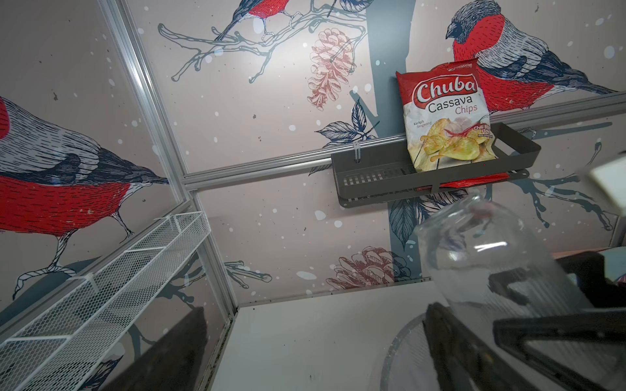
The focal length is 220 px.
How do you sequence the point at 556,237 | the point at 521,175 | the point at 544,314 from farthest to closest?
the point at 556,237 → the point at 521,175 → the point at 544,314

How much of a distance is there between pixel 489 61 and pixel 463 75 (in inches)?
4.58

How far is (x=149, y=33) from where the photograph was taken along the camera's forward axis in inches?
19.69

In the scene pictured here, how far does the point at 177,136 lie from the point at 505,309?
675 millimetres

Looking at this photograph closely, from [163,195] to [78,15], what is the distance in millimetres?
353

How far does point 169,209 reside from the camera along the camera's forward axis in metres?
0.551

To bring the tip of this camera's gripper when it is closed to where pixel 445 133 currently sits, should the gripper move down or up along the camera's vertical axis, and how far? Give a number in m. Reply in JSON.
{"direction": "up", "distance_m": 0.166}

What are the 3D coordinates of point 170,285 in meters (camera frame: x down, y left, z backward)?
(0.213, 0.340, -0.528)

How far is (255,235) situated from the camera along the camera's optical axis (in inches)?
26.64

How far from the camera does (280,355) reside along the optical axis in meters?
0.548

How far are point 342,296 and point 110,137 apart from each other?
26.89 inches

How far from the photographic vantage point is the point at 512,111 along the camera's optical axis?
55.7cm

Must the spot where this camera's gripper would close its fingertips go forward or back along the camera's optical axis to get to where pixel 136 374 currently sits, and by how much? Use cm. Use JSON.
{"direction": "back", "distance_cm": 3.1}

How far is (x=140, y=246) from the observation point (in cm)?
41.5

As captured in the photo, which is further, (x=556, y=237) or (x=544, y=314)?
(x=556, y=237)

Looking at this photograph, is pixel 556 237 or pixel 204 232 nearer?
pixel 204 232

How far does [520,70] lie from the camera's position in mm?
528

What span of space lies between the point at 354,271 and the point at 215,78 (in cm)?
65.1

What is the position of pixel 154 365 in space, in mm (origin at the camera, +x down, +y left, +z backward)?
(51, 49, -69)

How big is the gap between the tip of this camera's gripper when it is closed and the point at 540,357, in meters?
0.139

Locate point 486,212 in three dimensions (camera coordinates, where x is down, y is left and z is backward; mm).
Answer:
(15, -128, -160)

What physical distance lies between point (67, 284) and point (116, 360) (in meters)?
0.171

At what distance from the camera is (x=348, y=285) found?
2.394 ft

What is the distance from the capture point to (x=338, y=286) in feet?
2.400

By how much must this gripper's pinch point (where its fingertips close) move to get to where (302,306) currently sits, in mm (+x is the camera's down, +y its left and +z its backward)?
(281, 28, -577)

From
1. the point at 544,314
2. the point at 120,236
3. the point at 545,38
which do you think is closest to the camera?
the point at 544,314

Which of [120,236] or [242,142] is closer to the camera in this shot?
[120,236]
